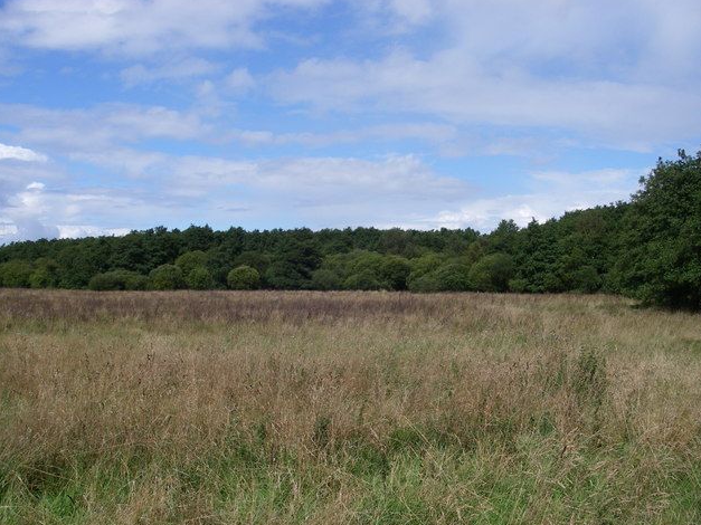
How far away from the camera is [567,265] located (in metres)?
42.0

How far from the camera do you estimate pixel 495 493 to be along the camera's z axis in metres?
3.90

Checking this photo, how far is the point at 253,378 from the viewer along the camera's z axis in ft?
20.8

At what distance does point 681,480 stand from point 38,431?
16.8 feet

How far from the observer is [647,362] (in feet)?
25.2

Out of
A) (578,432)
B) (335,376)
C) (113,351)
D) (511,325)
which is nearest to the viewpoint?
(578,432)

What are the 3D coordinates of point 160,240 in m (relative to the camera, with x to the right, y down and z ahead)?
(-19.50, -2.23, 57.65)

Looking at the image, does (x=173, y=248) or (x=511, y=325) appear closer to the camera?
(x=511, y=325)

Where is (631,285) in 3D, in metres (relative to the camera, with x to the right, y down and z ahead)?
(10.81, 0.89, 21.63)

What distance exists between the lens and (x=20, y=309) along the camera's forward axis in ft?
48.3

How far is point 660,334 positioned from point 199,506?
1235 cm

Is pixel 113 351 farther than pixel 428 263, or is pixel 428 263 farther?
pixel 428 263

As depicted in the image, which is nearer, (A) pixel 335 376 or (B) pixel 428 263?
(A) pixel 335 376

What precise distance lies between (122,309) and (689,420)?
1411 cm

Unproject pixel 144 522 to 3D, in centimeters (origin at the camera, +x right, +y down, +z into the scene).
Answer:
(-123, 156, 336)

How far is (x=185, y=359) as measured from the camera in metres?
7.25

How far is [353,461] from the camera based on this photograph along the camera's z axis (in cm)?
440

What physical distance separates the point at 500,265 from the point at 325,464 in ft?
138

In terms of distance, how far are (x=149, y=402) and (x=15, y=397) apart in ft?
5.41

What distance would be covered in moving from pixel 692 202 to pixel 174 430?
19.5 metres

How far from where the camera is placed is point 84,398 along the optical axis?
531cm

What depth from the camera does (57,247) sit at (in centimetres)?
6566

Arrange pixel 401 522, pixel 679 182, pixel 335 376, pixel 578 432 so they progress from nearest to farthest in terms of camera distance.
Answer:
pixel 401 522
pixel 578 432
pixel 335 376
pixel 679 182
